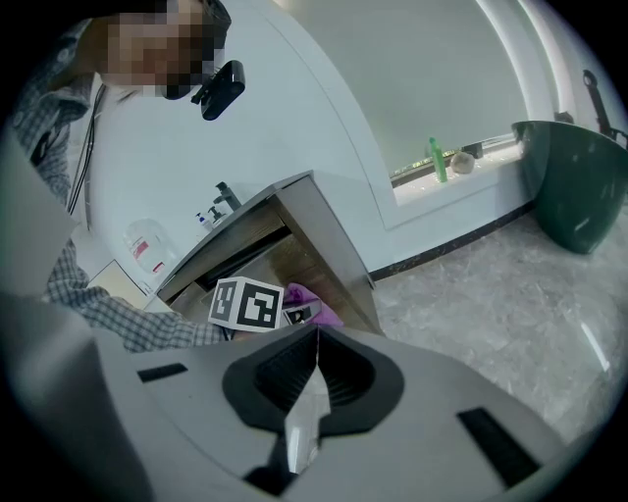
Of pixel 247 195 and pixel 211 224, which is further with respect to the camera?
pixel 211 224

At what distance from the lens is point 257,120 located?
50.1 centimetres

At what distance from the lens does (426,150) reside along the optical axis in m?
0.621

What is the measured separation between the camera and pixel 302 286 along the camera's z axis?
1.018 feet

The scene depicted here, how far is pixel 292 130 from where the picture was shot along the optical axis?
0.527m

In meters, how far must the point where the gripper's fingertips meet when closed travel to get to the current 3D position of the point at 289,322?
0.128

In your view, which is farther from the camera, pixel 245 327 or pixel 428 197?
pixel 428 197

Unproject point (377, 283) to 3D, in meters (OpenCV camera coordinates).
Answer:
(0.392, 0.215, 0.908)

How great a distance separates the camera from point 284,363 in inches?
2.60

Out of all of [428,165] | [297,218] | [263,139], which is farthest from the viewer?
[428,165]

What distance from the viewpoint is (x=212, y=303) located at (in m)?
0.182

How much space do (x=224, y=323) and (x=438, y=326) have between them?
31.97 inches

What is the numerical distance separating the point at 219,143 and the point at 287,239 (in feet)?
2.370

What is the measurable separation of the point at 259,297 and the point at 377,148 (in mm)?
699

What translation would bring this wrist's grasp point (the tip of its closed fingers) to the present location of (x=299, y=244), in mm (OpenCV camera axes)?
(-25, -65, 167)

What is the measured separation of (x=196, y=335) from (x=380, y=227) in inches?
31.42

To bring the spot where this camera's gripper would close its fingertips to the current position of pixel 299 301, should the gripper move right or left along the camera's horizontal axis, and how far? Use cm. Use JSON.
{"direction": "left", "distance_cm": 2.8}

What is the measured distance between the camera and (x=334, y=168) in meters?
0.602

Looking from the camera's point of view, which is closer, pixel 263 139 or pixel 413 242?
pixel 263 139

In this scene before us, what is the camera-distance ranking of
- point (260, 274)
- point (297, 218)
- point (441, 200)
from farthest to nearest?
point (441, 200), point (260, 274), point (297, 218)

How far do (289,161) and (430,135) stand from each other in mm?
780

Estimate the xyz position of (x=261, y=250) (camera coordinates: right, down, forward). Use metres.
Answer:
(-0.116, -0.001, 0.299)

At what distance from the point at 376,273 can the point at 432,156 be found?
75.6cm

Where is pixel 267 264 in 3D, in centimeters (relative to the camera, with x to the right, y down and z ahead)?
(-10.2, 2.8, 29.5)

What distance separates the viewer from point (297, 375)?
78 millimetres

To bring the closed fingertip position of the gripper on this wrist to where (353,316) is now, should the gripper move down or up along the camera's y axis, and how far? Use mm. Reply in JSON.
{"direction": "down", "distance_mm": 129}

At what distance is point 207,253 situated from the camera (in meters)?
0.304
